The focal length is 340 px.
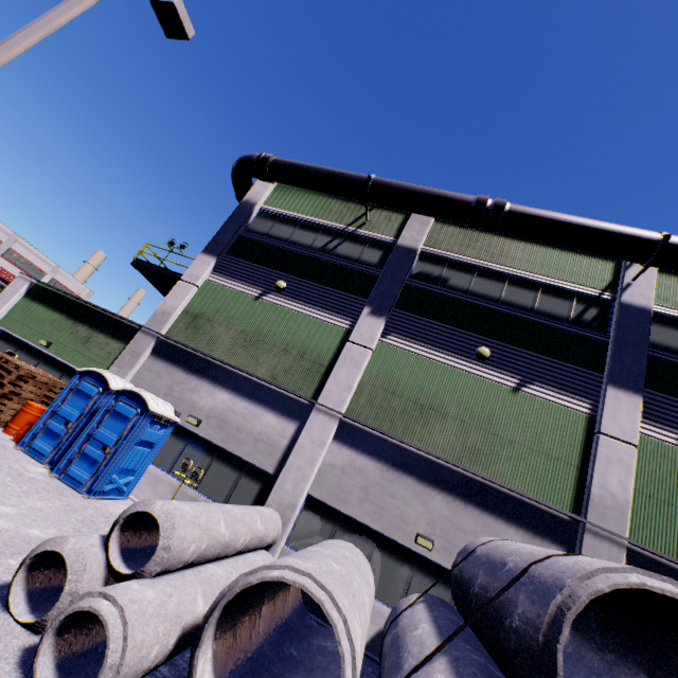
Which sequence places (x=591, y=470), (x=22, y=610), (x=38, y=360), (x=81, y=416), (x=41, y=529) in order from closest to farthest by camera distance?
(x=22, y=610) < (x=41, y=529) < (x=591, y=470) < (x=81, y=416) < (x=38, y=360)

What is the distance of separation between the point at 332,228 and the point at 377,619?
543 inches

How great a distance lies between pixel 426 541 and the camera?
9.04m

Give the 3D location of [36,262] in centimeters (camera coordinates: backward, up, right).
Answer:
(-5922, 1342, -5283)

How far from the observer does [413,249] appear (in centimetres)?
1366

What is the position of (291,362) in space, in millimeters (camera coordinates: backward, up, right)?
(-12273, -863, -1707)

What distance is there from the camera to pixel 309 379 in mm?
11875

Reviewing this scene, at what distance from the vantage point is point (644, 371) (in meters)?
10.3

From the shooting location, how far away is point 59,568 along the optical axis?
4949 mm

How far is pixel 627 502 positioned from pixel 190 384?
13.7 metres

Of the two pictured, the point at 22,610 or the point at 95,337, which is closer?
the point at 22,610

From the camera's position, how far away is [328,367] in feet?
39.4

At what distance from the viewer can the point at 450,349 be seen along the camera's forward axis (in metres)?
11.7

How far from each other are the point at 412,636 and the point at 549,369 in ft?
28.6

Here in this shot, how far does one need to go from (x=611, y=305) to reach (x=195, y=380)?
49.2 feet

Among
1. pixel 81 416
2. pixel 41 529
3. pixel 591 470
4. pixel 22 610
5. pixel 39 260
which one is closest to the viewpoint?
pixel 22 610

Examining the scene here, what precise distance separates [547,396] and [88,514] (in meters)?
12.9

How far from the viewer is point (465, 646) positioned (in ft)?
16.0

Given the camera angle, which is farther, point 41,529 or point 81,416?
point 81,416

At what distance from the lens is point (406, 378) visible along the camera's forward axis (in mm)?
11438

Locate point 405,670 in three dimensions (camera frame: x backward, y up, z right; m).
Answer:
(-4.50, -4.40, 0.88)

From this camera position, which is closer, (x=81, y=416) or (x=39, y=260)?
(x=81, y=416)

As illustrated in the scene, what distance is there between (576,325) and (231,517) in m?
12.1
